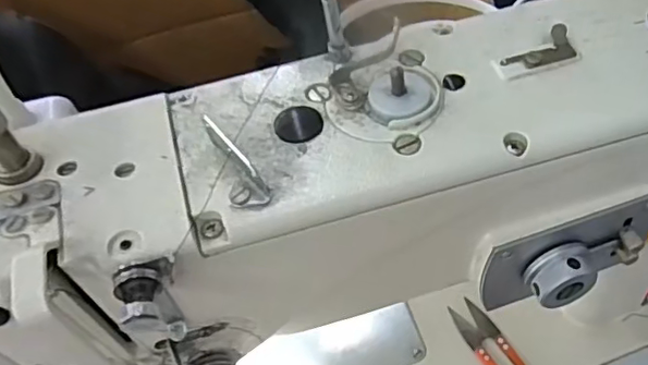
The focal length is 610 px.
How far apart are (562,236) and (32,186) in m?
0.24

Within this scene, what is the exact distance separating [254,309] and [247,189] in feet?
0.25

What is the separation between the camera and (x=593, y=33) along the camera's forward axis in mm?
282

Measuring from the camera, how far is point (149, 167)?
272 millimetres

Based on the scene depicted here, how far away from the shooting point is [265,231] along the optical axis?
0.830 ft

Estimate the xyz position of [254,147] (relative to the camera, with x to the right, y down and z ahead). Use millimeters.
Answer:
(-27, -14, 269)

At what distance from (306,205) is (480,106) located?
3.52 inches

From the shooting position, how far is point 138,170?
0.891 ft

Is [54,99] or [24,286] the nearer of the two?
[24,286]

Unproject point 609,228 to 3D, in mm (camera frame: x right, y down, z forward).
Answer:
(156, 25, 307)

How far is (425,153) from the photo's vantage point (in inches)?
10.15

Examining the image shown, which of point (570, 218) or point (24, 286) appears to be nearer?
point (24, 286)

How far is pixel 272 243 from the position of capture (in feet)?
0.85

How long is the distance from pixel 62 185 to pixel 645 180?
0.876ft

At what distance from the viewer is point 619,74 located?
26.7cm

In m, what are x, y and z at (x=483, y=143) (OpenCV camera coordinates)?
(0.070, -0.017, 0.257)

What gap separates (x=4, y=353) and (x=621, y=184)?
0.28 m

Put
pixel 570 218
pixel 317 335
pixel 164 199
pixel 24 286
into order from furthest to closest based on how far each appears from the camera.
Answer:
1. pixel 317 335
2. pixel 570 218
3. pixel 164 199
4. pixel 24 286

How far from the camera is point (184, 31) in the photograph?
1392 mm

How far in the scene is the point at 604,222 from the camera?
30.7 centimetres

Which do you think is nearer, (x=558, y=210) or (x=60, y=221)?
(x=60, y=221)

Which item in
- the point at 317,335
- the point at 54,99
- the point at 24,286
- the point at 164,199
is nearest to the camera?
the point at 24,286

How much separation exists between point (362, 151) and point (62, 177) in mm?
121
